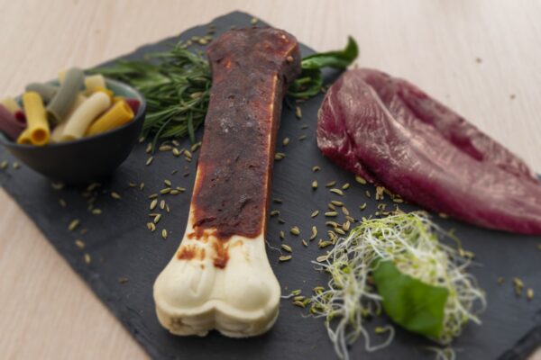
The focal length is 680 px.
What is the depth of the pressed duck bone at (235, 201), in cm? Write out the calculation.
Opposite edges: (249, 27), (225, 336)
Real size ≈ 19.1 cm
Size in pixels = √((249 − 225)² + (336 − 27)²) = 310 px
Depth = focal length × real size ÷ size in pixels = 680 × 19.1 ÷ 310 = 41.9 cm
